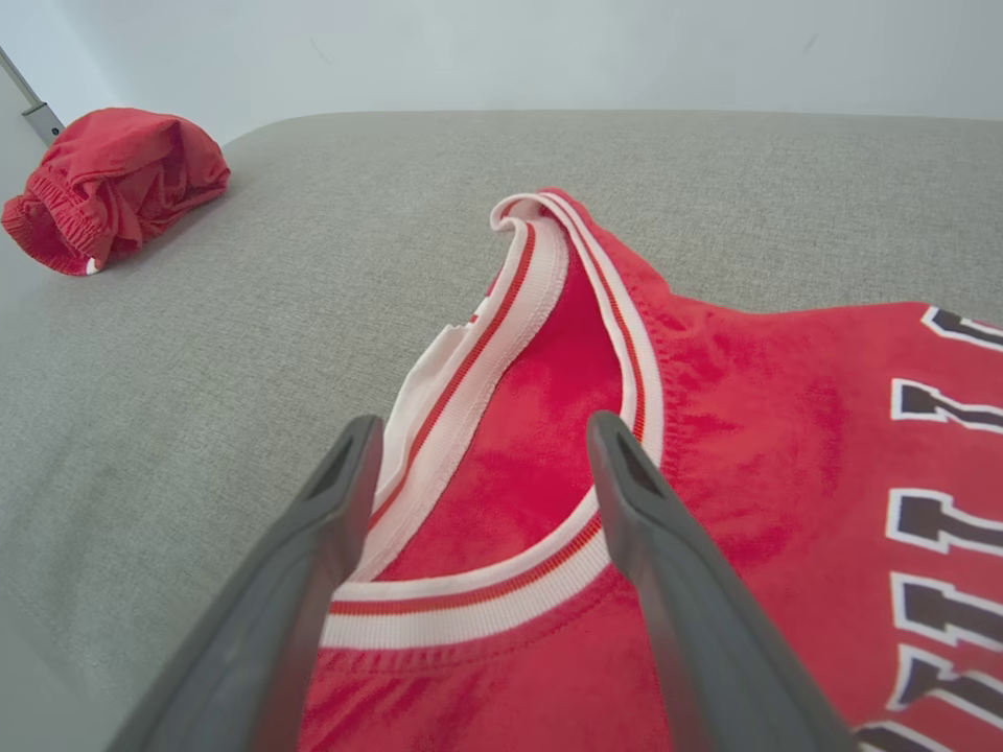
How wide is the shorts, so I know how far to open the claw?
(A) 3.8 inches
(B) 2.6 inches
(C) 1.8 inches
(A) 3.8 inches
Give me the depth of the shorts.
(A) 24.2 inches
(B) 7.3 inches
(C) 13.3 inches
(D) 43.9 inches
(C) 13.3 inches
